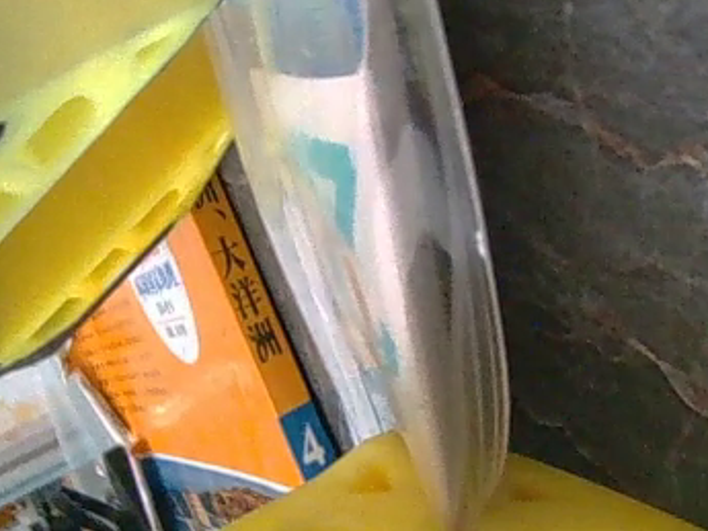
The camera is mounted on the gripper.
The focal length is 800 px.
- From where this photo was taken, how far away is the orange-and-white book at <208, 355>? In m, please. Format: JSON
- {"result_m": 0.185}
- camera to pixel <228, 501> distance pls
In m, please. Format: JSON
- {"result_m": 0.223}
